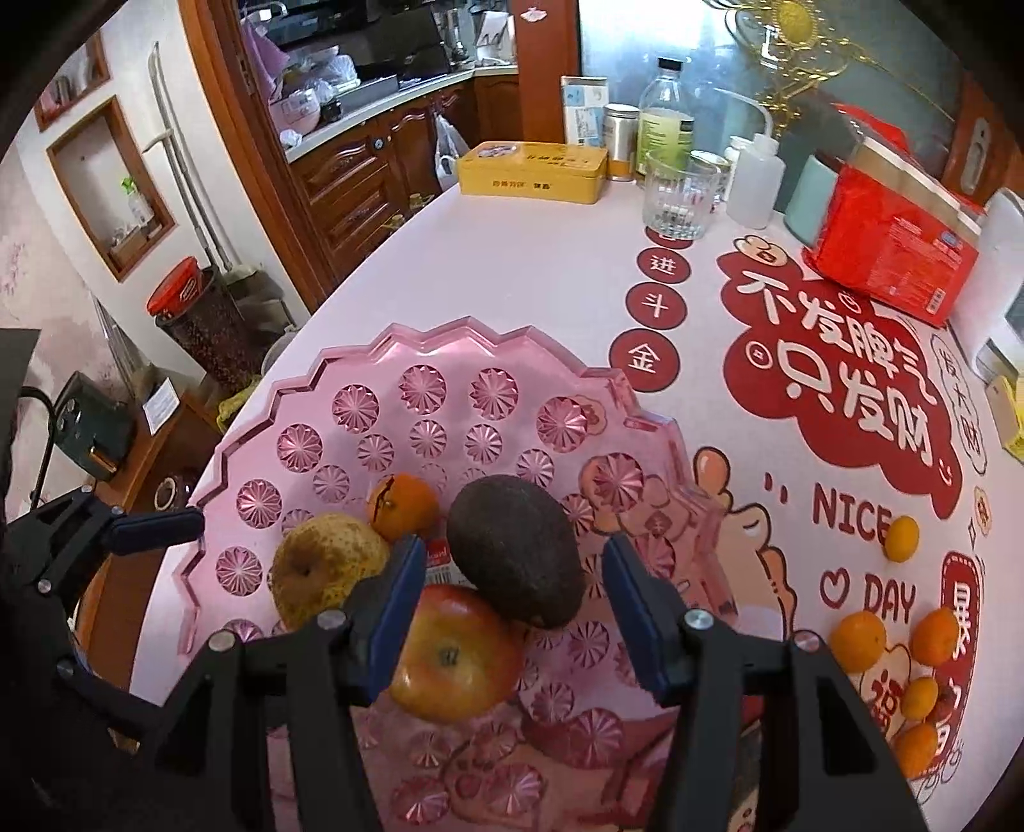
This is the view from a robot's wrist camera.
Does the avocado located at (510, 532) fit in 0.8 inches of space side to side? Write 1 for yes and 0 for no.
0
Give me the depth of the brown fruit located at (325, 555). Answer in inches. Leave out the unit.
6.2
